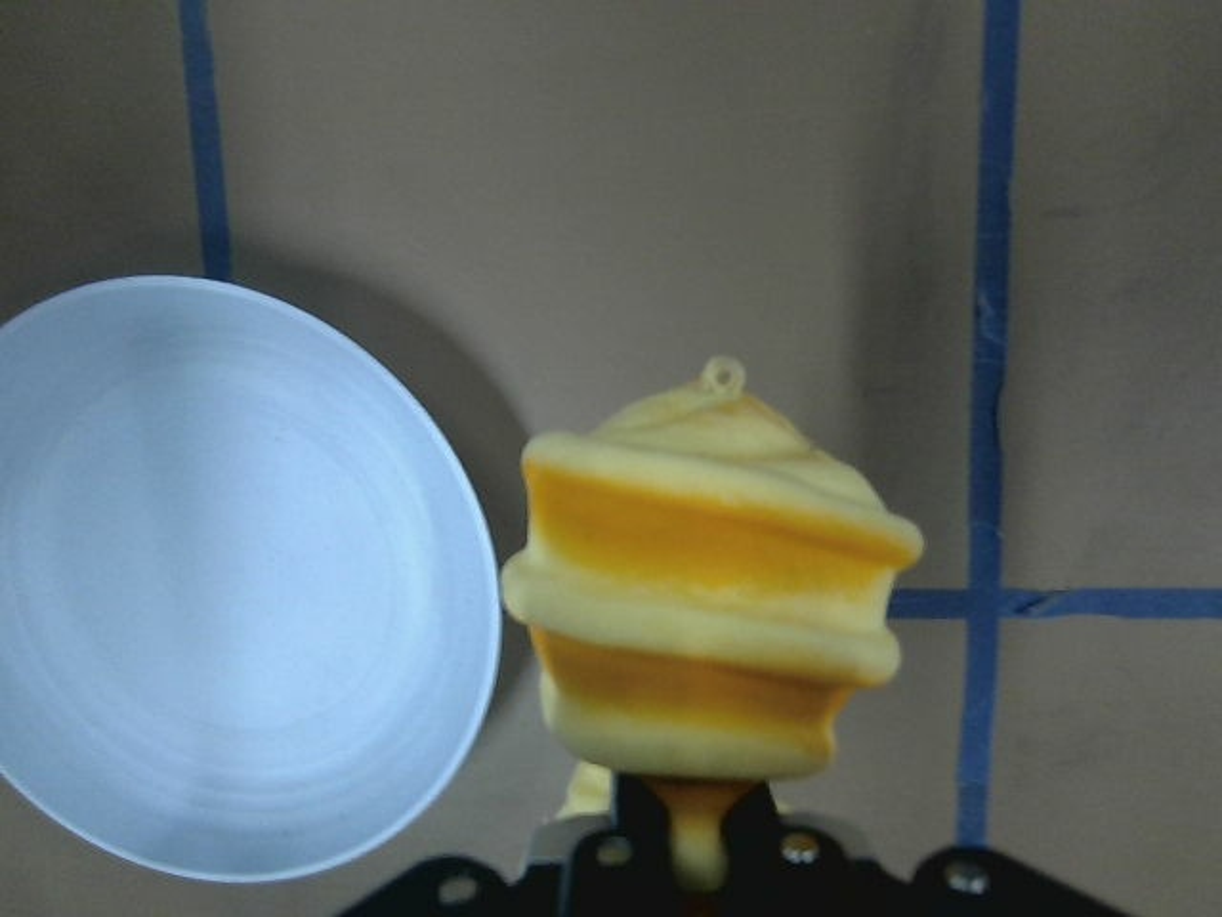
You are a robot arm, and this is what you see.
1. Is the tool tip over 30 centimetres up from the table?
No
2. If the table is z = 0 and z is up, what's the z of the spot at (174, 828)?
1.8 centimetres
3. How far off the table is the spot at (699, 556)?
16.3 centimetres
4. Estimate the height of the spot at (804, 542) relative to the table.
16.0 centimetres
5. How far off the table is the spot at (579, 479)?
16.2 centimetres
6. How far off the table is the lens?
28.3 centimetres
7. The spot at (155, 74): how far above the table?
0.0 centimetres
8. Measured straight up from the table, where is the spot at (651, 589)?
16.4 centimetres
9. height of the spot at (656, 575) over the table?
16.4 centimetres
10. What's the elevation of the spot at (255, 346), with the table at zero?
0.0 centimetres
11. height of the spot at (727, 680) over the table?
16.5 centimetres
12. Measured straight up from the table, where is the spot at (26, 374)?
1.9 centimetres
